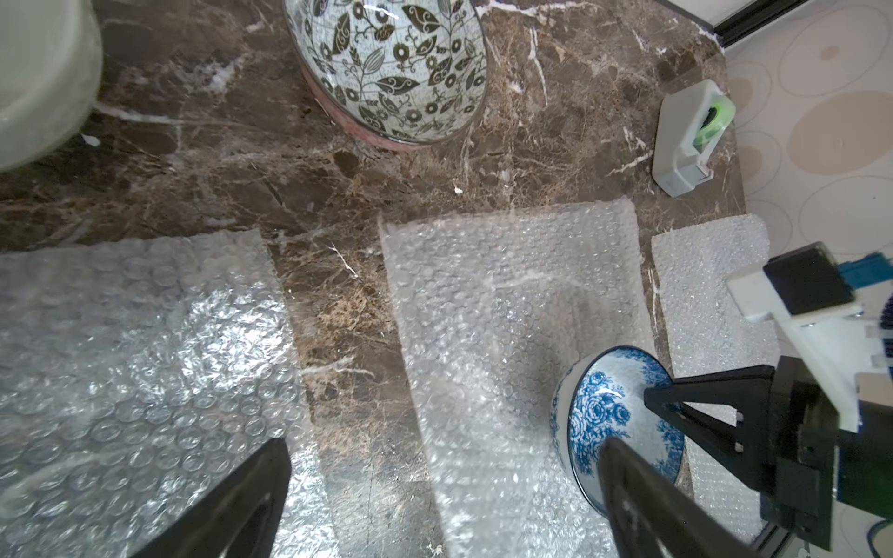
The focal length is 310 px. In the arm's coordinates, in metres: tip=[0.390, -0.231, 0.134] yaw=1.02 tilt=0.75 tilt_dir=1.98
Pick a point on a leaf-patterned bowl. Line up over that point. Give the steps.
Leaf-patterned bowl: at (395, 59)
Spot straight below the gripper: (352, 384)
Gap right in the image ≈ 0.018 m
Gap up in the image ≈ 0.207 m
Image right, in the arm's axes = (cos(yaw), sin(yaw)) = (cos(1.02), sin(1.02)) = (0.523, 0.852)
Image up, in the arm's axes = (-sin(yaw), cos(yaw)) = (-0.852, 0.523)
Move = gap right × image right + gap up × image up = 0.018 × (0.523, 0.852) + 0.207 × (-0.852, 0.523) = (-0.167, 0.124) m
Goal = tip + move = (0.390, -0.231) + (-0.167, 0.124) = (0.223, -0.107) m
Distance to move = √((-0.167)² + 0.124²) = 0.208 m
Lined up already (within 0.02 m)? 0.208 ≥ 0.02, so no
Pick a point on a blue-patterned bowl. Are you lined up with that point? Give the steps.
Blue-patterned bowl: at (596, 401)
Spot straight below the gripper: (352, 384)
Gap right in the image ≈ 0.194 m
Gap up in the image ≈ -0.025 m
Image right, in the arm's axes = (cos(yaw), sin(yaw)) = (cos(1.02), sin(1.02)) = (0.523, 0.852)
Image up, in the arm's axes = (-sin(yaw), cos(yaw)) = (-0.852, 0.523)
Move = gap right × image right + gap up × image up = 0.194 × (0.523, 0.852) + (-0.025) × (-0.852, 0.523) = (0.123, 0.152) m
Goal = tip + move = (0.390, -0.231) + (0.123, 0.152) = (0.513, -0.079) m
Distance to move = √(0.123² + 0.152²) = 0.196 m
Lined up (within 0.02 m)? 0.196 ≥ 0.02, so no
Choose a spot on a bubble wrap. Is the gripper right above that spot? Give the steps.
Bubble wrap: at (150, 386)
Spot straight below the gripper: (352, 384)
Gap right in the image ≈ -0.100 m
Gap up in the image ≈ 0.008 m
Image right, in the arm's axes = (cos(yaw), sin(yaw)) = (cos(1.02), sin(1.02)) = (0.523, 0.852)
Image up, in the arm's axes = (-sin(yaw), cos(yaw)) = (-0.852, 0.523)
Move = gap right × image right + gap up × image up = -0.100 × (0.523, 0.852) + 0.008 × (-0.852, 0.523) = (-0.059, -0.081) m
Goal = tip + move = (0.390, -0.231) + (-0.059, -0.081) = (0.331, -0.312) m
Distance to move = √((-0.059)² + (-0.081)²) = 0.100 m
Lined up (within 0.02 m)? 0.100 ≥ 0.02, so no
